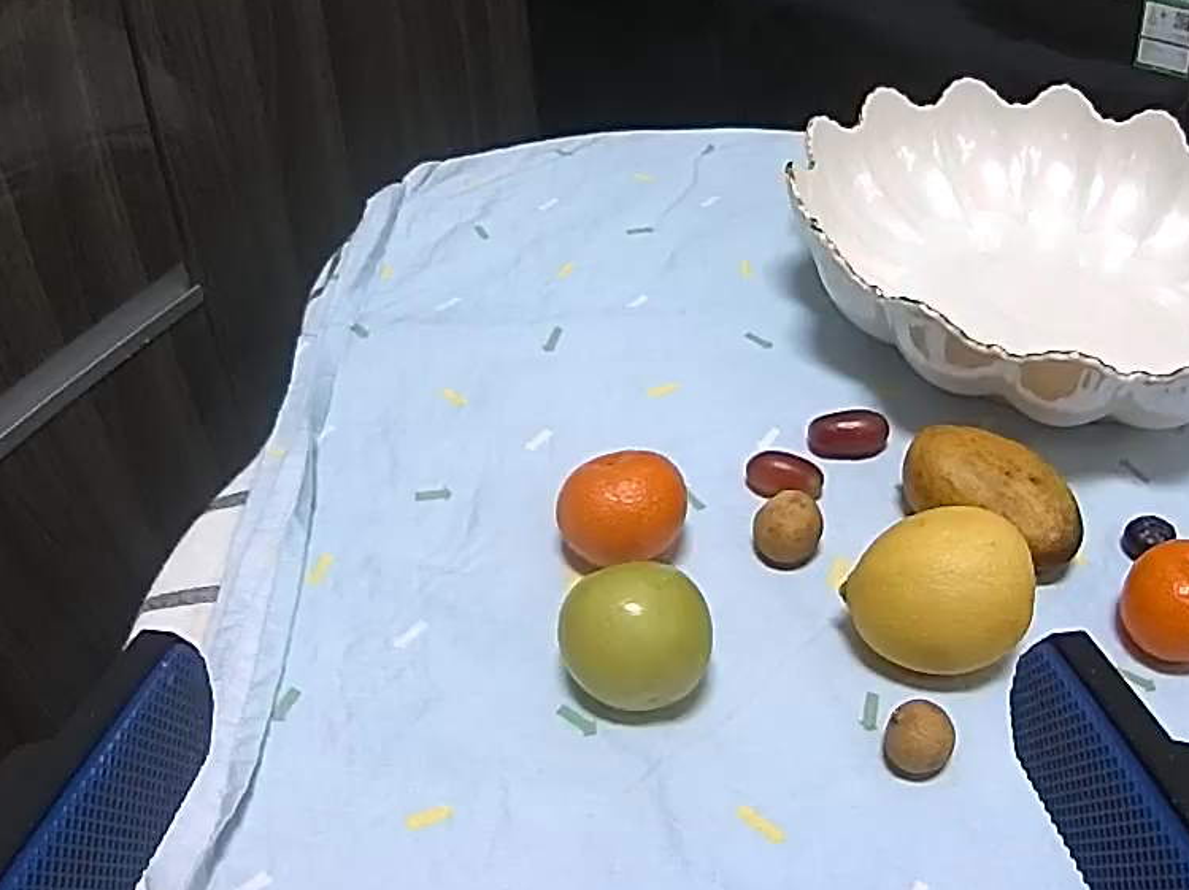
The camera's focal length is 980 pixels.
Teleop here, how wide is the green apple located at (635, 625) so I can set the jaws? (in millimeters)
Close to 46 millimeters.
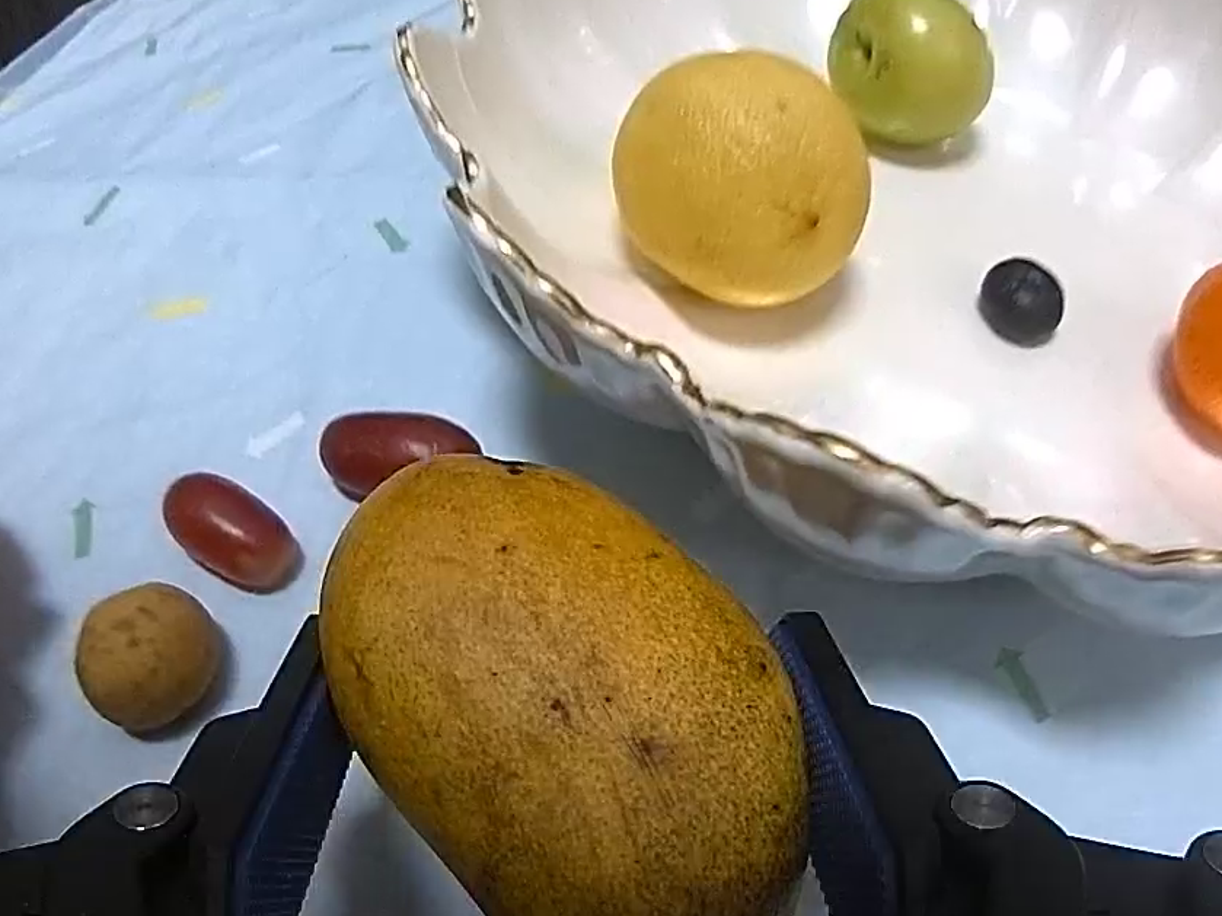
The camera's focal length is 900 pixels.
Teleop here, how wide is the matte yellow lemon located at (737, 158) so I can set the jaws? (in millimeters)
Close to 54 millimeters.
